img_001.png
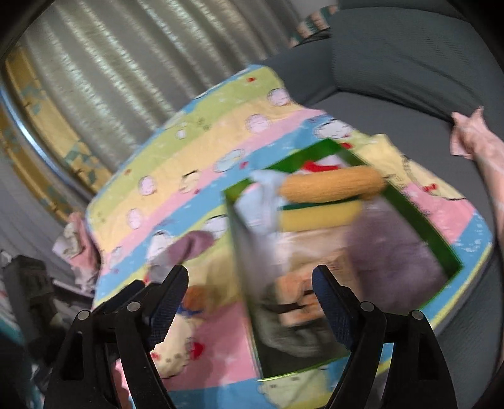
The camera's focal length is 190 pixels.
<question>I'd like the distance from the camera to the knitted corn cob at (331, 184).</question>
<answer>Approx. 16 centimetres</answer>
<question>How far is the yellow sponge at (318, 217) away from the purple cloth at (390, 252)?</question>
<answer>Approx. 9 centimetres</answer>
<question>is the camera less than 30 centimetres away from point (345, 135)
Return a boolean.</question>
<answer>False</answer>
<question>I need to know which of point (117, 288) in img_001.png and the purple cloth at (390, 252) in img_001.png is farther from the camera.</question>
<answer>Point (117, 288) in img_001.png</answer>
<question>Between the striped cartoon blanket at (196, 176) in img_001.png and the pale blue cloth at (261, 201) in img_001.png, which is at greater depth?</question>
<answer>The striped cartoon blanket</answer>
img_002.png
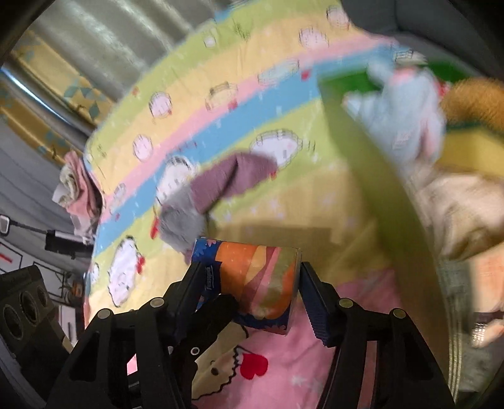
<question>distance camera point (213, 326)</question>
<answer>Approx. 9 centimetres</answer>
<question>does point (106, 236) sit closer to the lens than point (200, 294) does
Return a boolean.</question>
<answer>False</answer>
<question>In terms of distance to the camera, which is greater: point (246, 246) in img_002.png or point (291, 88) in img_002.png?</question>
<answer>Point (291, 88) in img_002.png</answer>
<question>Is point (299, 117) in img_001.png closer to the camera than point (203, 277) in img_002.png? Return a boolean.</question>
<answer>False</answer>
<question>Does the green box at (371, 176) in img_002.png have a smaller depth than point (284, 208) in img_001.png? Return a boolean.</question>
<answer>True</answer>
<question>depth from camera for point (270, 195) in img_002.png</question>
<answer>Approx. 21 centimetres</answer>
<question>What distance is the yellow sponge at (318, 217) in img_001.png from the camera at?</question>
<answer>Approx. 19 centimetres</answer>
